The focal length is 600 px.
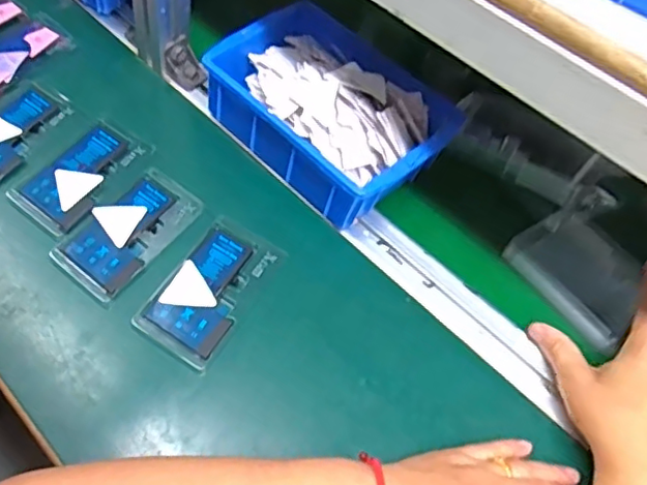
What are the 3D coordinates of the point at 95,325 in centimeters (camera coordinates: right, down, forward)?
(-18.2, 6.6, 45.0)

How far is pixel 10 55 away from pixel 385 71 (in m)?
0.367

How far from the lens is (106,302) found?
459 millimetres

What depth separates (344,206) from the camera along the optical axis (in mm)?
516

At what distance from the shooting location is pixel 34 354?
1.388 ft

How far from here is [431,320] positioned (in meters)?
0.520

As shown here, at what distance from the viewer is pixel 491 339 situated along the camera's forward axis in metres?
0.521

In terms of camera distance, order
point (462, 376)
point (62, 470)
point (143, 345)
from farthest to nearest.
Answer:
point (462, 376) > point (143, 345) > point (62, 470)

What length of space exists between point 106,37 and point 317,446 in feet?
1.521

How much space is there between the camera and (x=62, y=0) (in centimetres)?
63.4

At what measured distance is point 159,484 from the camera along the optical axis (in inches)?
13.57

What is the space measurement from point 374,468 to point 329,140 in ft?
0.855

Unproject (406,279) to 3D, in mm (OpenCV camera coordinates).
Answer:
(65, 33, 535)

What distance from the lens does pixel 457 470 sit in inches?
16.28

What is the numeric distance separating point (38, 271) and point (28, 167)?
11.5cm

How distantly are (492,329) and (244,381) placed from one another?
209 mm

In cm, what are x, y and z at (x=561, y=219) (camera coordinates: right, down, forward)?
(18.6, -1.7, 55.2)

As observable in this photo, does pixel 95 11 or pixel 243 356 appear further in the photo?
pixel 95 11

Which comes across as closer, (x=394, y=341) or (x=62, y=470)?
(x=62, y=470)

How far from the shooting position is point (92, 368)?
0.432 m

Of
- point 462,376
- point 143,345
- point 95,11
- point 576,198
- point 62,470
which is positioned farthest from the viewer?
point 95,11

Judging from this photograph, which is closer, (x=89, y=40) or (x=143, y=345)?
(x=143, y=345)

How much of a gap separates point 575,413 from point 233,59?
395 millimetres
